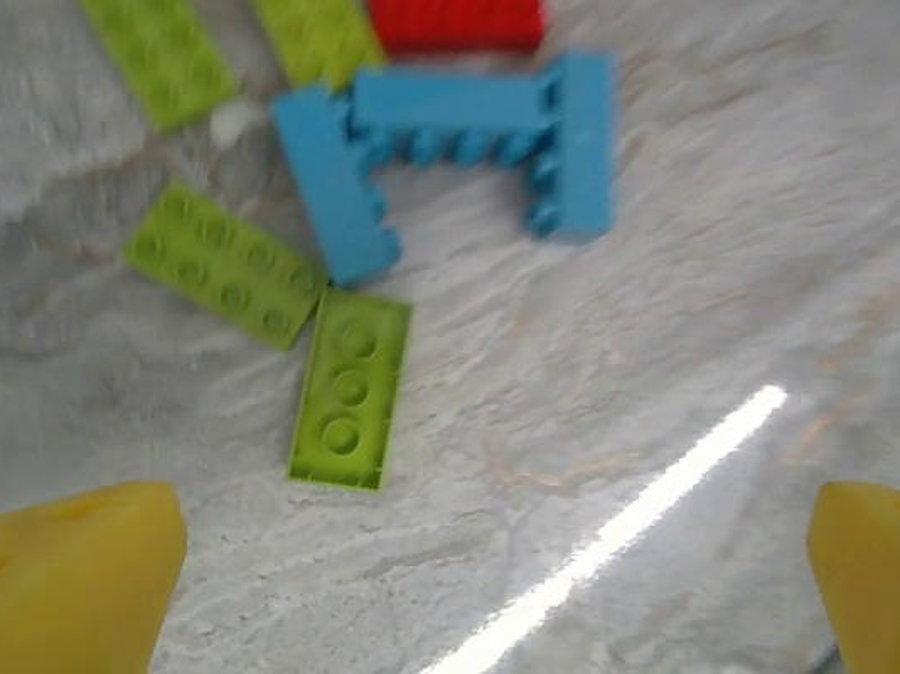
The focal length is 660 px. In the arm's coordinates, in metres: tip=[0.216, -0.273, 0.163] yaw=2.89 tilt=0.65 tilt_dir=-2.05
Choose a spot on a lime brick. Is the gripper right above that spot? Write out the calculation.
Lime brick: at (349, 388)
Spot straight below the gripper: (427, 445)
Gap right in the image ≈ -0.028 m
Gap up in the image ≈ 0.020 m
Image right, in the arm's axes = (cos(yaw), sin(yaw)) = (cos(2.89), sin(2.89)) = (-0.969, 0.249)
Image up, in the arm's axes = (-sin(yaw), cos(yaw)) = (-0.249, -0.969)
Move = gap right * image right + gap up * image up = -0.028 * (-0.969, 0.249) + 0.020 * (-0.249, -0.969) = (0.022, -0.026) m
New position = tip + move = (0.216, -0.273) + (0.022, -0.026) = (0.238, -0.299) m
Length of the move = sqrt(0.022^2 + (-0.026)^2) = 0.034 m
Lined up (within 0.02 m)? 0.034 >= 0.02, so no
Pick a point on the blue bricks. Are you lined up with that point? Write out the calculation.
Blue bricks: at (444, 144)
Spot straight below the gripper: (427, 445)
Gap right in the image ≈ 0.003 m
Gap up in the image ≈ 0.104 m
Image right, in the arm's axes = (cos(yaw), sin(yaw)) = (cos(2.89), sin(2.89)) = (-0.969, 0.249)
Image up, in the arm's axes = (-sin(yaw), cos(yaw)) = (-0.249, -0.969)
Move = gap right * image right + gap up * image up = 0.003 * (-0.969, 0.249) + 0.104 * (-0.249, -0.969) = (-0.029, -0.100) m
New position = tip + move = (0.216, -0.273) + (-0.029, -0.100) = (0.187, -0.373) m
Length of the move = sqrt((-0.029)^2 + (-0.100)^2) = 0.104 m
Lined up (within 0.02 m)? 0.104 >= 0.02, so no
